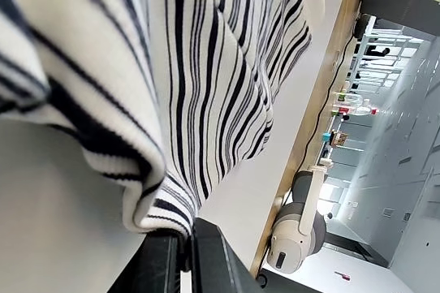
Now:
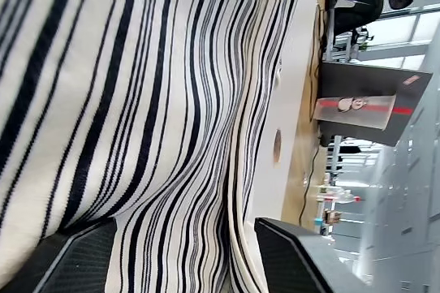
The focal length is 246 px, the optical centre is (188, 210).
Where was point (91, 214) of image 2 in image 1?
moved
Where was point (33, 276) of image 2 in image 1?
on the gripper
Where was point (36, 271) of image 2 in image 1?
on the gripper
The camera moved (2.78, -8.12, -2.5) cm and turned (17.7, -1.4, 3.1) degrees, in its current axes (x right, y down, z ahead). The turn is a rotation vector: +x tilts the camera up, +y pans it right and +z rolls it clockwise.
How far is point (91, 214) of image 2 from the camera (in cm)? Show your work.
Same point in image 1: it moved, so can't triangulate
Depth by eye ≈ 8.8 cm
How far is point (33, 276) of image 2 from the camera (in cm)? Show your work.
Same point in image 1: it moves with the camera, so can't triangulate
Depth by eye ≈ 6.0 cm
